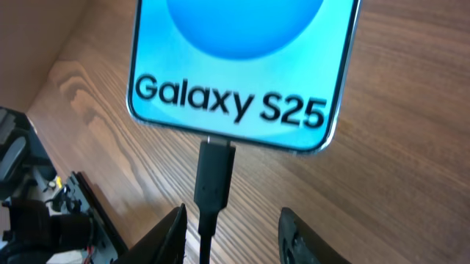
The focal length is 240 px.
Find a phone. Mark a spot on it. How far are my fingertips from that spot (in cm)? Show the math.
Where the fingertips would meet: pixel (232, 218), depth ≈ 9.5 cm
Phone: pixel (237, 75), depth ≈ 7.3 cm
Forward = object depth − fingertip depth = 7.3 − 9.5 = -2.2 cm
Right of the fingertips ≈ 0.2 cm
Down from the fingertips ≈ -5.2 cm
Straight-line distance = √(forward² + right² + down²) = √((-2.2)² + 0.2² + (-5.2)²) = 5.6 cm
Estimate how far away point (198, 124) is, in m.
0.077
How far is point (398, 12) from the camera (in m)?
0.290
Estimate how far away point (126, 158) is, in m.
0.464
